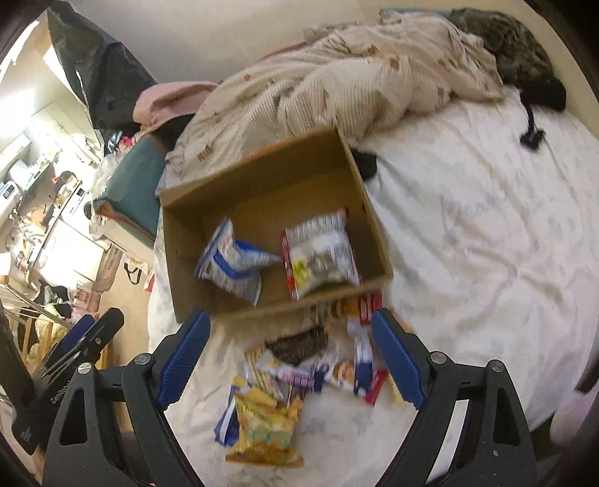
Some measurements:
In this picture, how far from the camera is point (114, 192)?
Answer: 49.8 centimetres
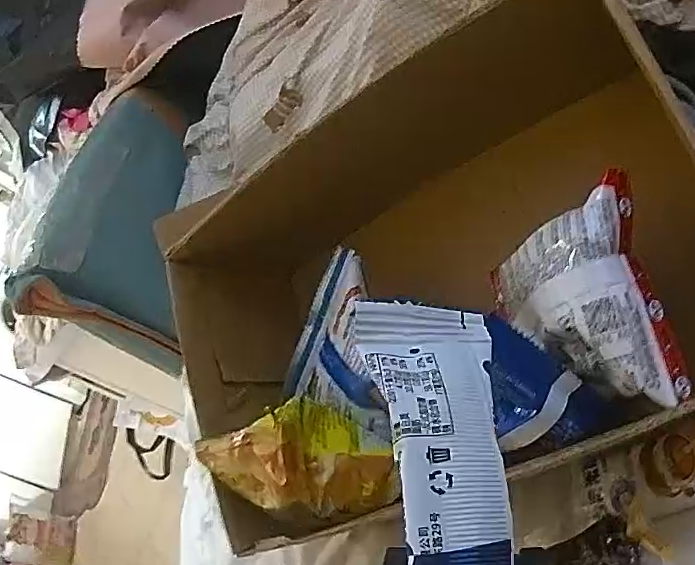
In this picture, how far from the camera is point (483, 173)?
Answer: 34.6 centimetres
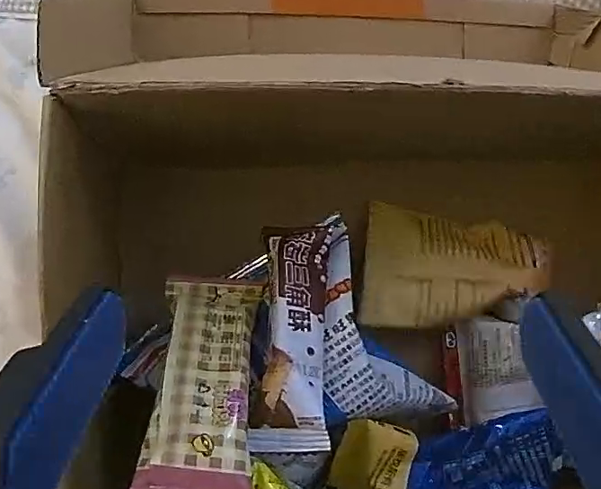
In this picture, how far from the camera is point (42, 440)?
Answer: 7.9 centimetres
